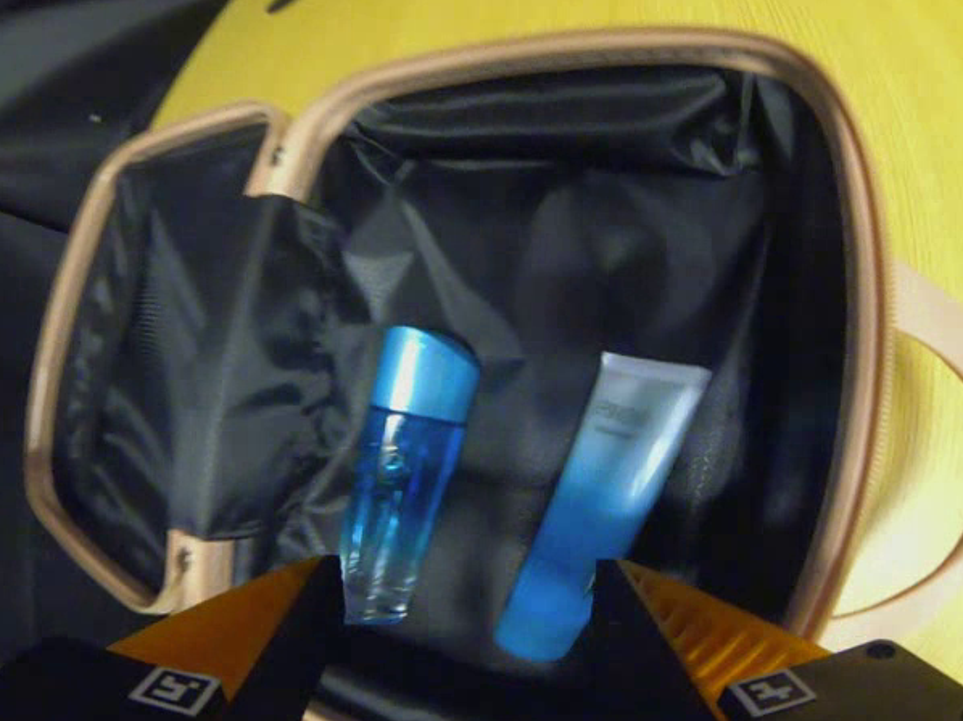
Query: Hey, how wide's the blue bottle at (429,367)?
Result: I'd estimate 3.8 cm.
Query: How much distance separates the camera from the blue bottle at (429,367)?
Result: Maybe 20.1 cm.
